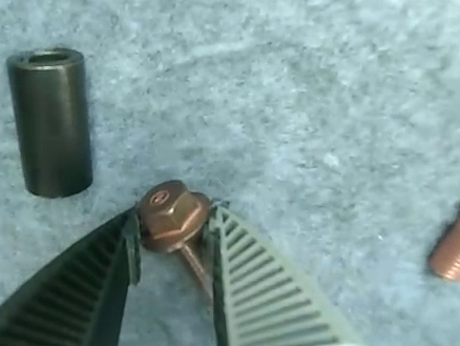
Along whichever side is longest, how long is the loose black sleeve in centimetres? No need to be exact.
4 cm
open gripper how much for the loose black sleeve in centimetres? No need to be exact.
2 cm
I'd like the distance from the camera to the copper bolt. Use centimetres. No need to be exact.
12 cm
